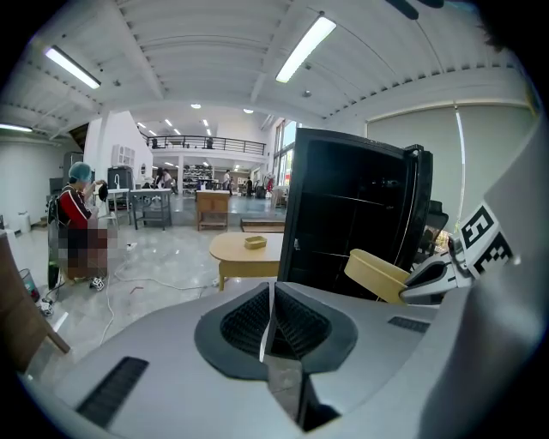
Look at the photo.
### Where along the depth axis is the container at (377, 275), counting from the camera? Answer in a sentence.
As far as I can tell, the container at (377, 275) is 7.4 in from the camera.

### camera to pixel (292, 115) distance pls
Answer in a sentence.
In this image, the depth of pixel (292, 115) is roughly 96.5 in.

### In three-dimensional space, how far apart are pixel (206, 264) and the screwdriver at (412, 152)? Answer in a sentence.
No screwdriver in view, so I can't say.

### How far away from the viewer does pixel (254, 244) sit? Answer in a sentence.
The distance between the camera and pixel (254, 244) comes out to 34.8 in.

